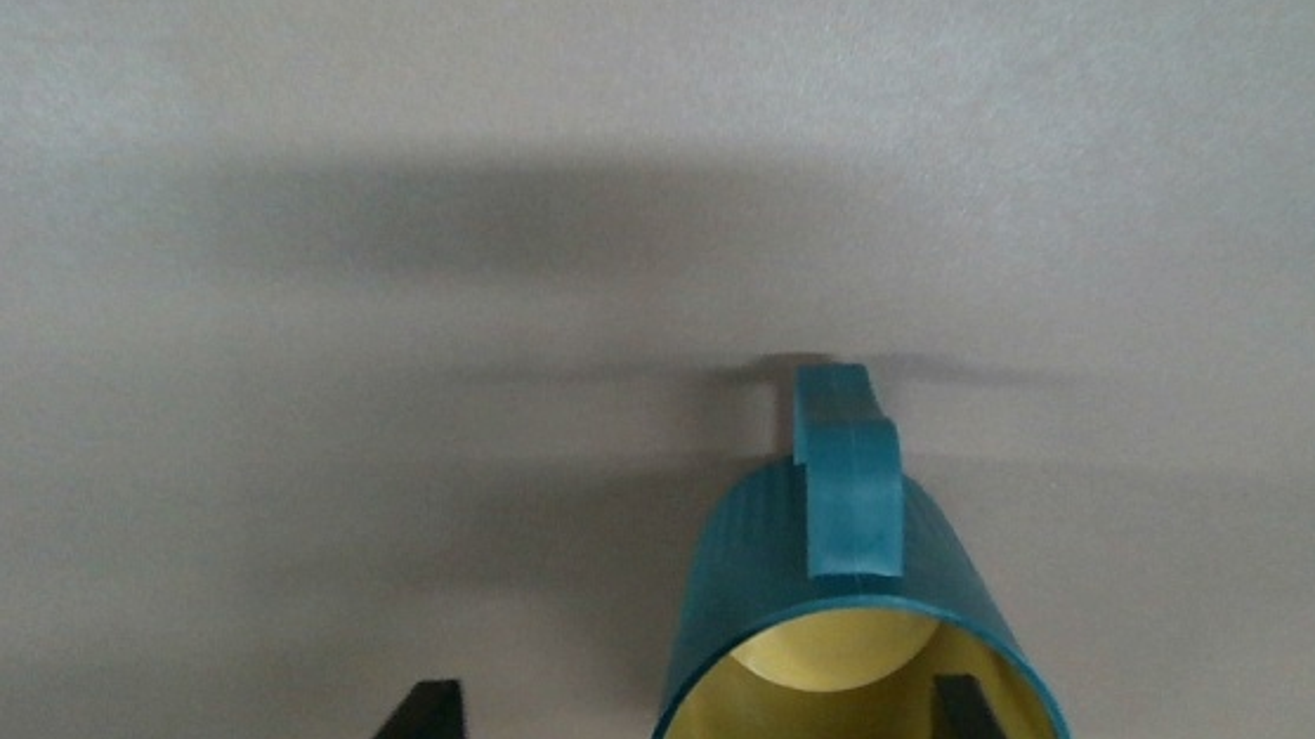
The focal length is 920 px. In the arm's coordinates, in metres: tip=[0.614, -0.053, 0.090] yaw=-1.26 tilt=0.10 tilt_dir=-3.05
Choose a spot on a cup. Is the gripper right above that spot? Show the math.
Cup: at (803, 579)
Spot straight below the gripper: (704, 671)
Offset right in the picture ≈ 0.019 m
Offset up in the picture ≈ 0.017 m
Picture right, in the arm's axes = (cos(yaw), sin(yaw)) = (cos(-1.26), sin(-1.26)) = (0.306, -0.952)
Picture up, in the arm's axes = (-sin(yaw), cos(yaw)) = (0.952, 0.306)
Move = offset right × picture right + offset up × picture up = 0.019 × (0.306, -0.952) + 0.017 × (0.952, 0.306) = (0.022, -0.013) m
Target = tip + move = (0.614, -0.053) + (0.022, -0.013) = (0.636, -0.066) m
Distance to move = √(0.022² + (-0.013)²) = 0.026 m
Lined up (within 0.02 m)? 0.026 ≥ 0.02, so no
